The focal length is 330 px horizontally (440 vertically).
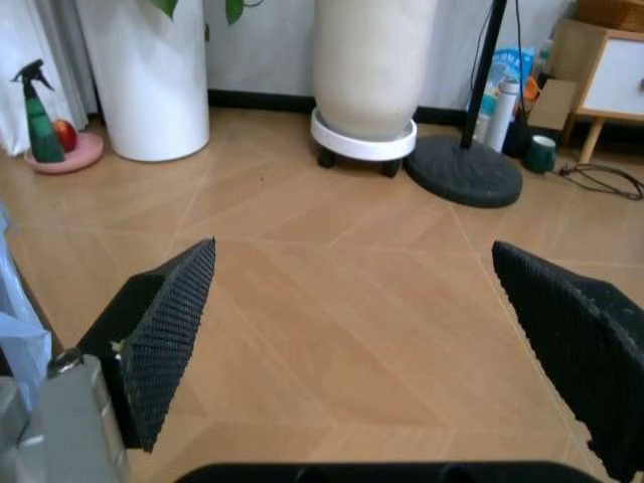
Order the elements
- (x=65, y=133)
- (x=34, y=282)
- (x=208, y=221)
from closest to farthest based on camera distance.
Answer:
(x=34, y=282) → (x=208, y=221) → (x=65, y=133)

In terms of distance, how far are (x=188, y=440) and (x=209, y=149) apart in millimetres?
890

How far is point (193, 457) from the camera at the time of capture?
491 millimetres

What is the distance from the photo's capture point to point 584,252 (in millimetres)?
944

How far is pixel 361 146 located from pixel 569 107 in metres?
0.887

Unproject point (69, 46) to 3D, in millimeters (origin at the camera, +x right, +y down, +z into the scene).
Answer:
(-916, -538, 1163)

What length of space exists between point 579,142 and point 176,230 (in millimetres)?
1816

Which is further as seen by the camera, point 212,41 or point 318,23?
point 212,41

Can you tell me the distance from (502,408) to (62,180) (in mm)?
1257

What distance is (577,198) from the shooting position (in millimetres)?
1170

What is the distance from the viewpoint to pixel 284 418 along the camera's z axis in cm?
54.6

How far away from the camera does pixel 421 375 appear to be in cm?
62.2

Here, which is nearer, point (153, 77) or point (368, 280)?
point (368, 280)

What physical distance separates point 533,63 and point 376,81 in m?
0.901

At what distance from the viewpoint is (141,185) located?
1.002 metres

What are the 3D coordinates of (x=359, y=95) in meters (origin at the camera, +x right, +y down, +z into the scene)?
(0.121, -0.346, 1.004)

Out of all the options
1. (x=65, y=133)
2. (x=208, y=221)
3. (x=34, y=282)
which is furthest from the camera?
(x=65, y=133)

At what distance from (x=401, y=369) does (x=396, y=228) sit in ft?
1.290

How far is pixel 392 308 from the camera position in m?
0.736

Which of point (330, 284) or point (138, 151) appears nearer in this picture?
point (330, 284)

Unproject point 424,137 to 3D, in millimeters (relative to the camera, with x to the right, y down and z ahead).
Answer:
(420, -323, 1311)

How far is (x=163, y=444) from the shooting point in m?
0.501

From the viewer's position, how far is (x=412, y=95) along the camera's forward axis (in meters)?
1.043
